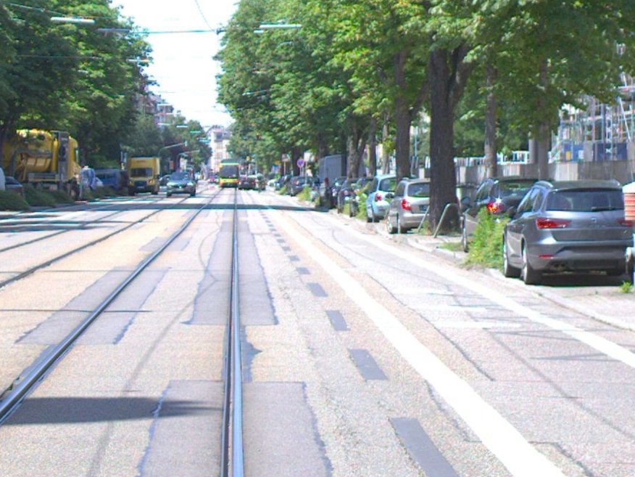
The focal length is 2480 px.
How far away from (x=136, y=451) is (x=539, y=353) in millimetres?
7731

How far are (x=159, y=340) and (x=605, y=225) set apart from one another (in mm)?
13605

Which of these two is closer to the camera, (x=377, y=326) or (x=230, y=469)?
(x=230, y=469)

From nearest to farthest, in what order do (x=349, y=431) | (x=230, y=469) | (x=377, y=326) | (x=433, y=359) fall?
(x=230, y=469), (x=349, y=431), (x=433, y=359), (x=377, y=326)

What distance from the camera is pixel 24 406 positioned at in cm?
1564

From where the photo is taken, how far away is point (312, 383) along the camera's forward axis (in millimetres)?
17454

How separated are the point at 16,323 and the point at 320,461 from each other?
10813 mm

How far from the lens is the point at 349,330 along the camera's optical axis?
2295 centimetres

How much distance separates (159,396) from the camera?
16.4 m

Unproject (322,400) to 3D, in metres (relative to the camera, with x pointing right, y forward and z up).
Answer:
(0.04, 16.34, -1.05)

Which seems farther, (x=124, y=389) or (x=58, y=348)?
(x=58, y=348)

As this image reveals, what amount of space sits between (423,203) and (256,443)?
5066cm

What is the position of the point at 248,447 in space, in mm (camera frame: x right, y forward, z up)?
(-387, 13907, -1161)

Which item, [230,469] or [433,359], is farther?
[433,359]

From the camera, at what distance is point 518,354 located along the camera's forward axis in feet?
67.1

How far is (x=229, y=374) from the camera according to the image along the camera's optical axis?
1800 centimetres

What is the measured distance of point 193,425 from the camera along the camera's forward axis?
1462 centimetres

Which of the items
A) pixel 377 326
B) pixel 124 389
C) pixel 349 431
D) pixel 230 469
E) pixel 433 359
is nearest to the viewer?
pixel 230 469

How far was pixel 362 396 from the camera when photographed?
54.3 ft

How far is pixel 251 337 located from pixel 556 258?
12.1 meters

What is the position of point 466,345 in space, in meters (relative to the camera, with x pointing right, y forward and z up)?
(1.28, 21.38, -0.91)

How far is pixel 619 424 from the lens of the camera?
606 inches

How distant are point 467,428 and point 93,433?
2232 millimetres
